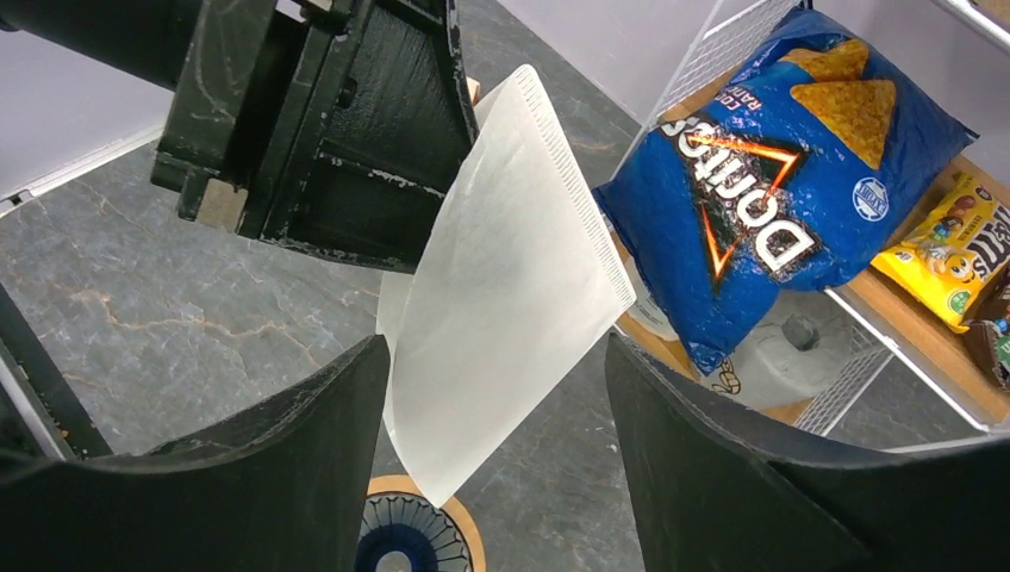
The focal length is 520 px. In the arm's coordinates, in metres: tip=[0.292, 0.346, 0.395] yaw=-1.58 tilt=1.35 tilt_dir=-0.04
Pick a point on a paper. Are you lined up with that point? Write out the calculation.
Paper: at (517, 292)
Where the gripper would land if lowered straight down: (484, 376)
Offset right in the image: about 0.009 m
Offset up in the image: about 0.024 m
Image right, in the arm's axes = (cos(yaw), sin(yaw)) = (cos(-1.58), sin(-1.58)) = (-0.009, -1.000)
Image up, in the arm's axes = (-sin(yaw), cos(yaw)) = (1.000, -0.009)
Move = offset right * image right + offset up * image up = 0.009 * (-0.009, -1.000) + 0.024 * (1.000, -0.009) = (0.024, -0.009) m
New position = tip + move = (0.292, 0.346) + (0.024, -0.009) = (0.316, 0.337) m
Length of the move = sqrt(0.024^2 + (-0.009)^2) = 0.026 m
Lined up (within 0.02 m)? 0.026 >= 0.02, so no
